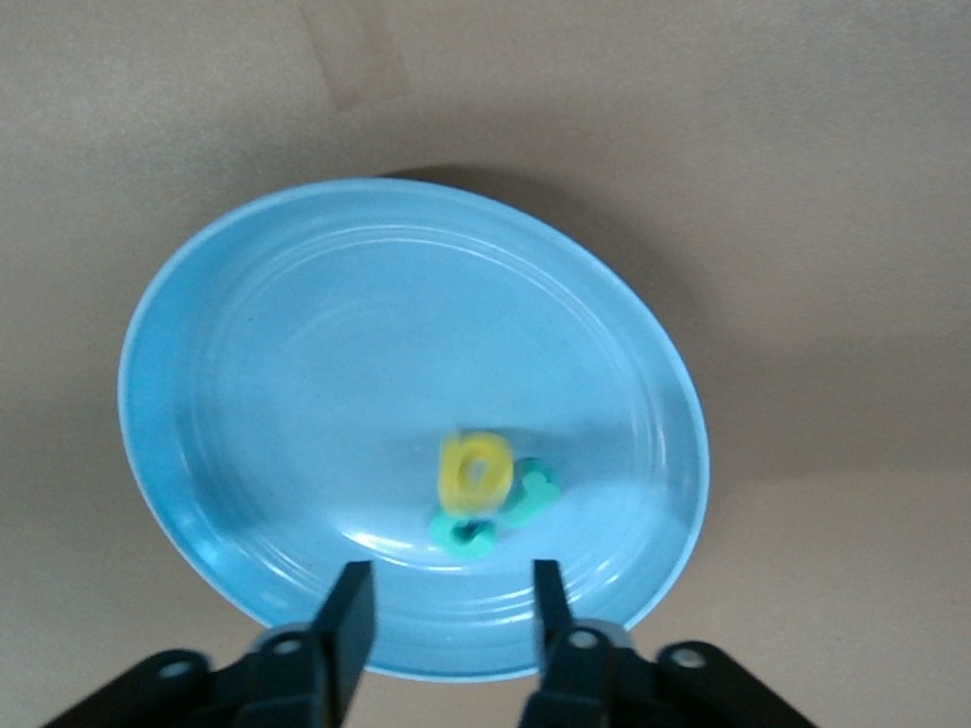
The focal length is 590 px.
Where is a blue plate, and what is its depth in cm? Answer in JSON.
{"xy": [275, 381], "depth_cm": 20.7}
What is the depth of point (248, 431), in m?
0.22
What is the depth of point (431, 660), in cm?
24.0
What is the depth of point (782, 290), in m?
0.18
